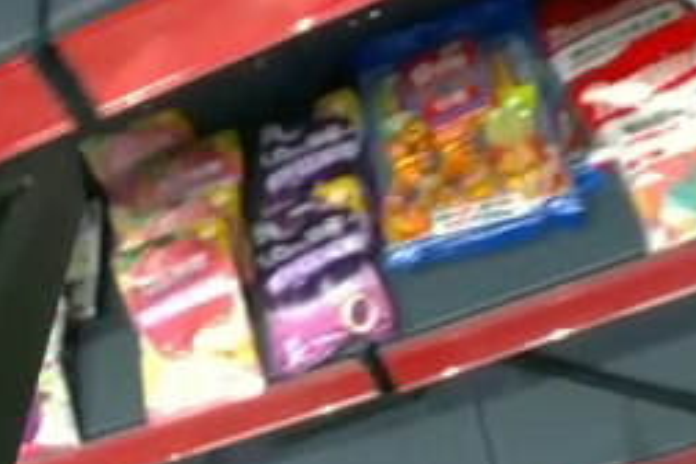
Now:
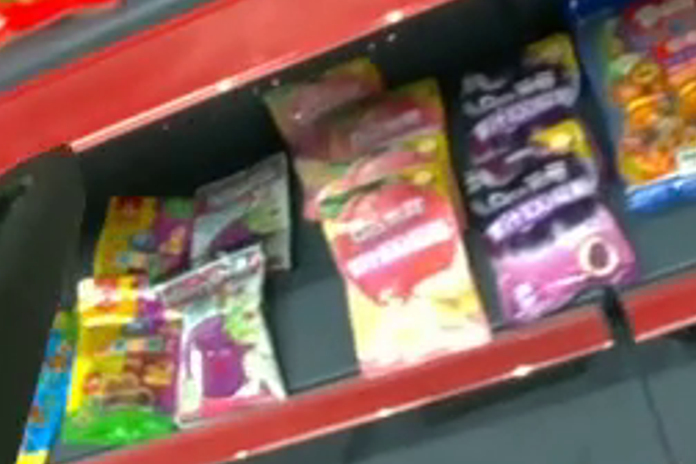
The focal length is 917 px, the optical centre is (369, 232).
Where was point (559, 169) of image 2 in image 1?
[336, 224]
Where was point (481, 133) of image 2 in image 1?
[272, 186]
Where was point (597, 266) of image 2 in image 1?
[358, 322]
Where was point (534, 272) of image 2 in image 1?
[301, 326]
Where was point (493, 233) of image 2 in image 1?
[271, 286]
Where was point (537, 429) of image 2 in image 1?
[377, 451]
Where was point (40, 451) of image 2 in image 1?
out of view
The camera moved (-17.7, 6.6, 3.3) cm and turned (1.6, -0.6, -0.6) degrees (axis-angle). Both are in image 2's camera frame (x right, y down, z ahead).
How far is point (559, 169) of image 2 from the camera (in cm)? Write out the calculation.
Same point in image 1: (336, 224)
Lens distortion: small
Without the rotation = (336, 224) rotated by (-1.6, 0.6, 0.6) degrees = (346, 249)
Parallax in x = 346 - 559 = -213 px
Pixels from centre = 346 - 369 = -23 px
Depth = (focal length * move right - pixels from centre * move ahead) / parallax = (917 * (-17.7) - (-23) * 3.3) / (-213) = (-16230.9 - (-75.9)) / (-213) = -16155 / (-213) = 75.8 cm
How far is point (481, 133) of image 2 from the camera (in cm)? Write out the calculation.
Same point in image 1: (272, 186)
Lens distortion: small
Without the rotation = (272, 186) rotated by (-1.6, 0.6, 0.6) degrees = (282, 211)
Parallax in x = 282 - 481 = -199 px
Pixels from centre = 282 - 369 = -87 px
Depth = (focal length * move right - pixels from centre * move ahead) / parallax = (917 * (-17.7) - (-87) * 3.3) / (-199) = (-16230.9 - (-287.1)) / (-199) = -15943.8 / (-199) = 80.1 cm
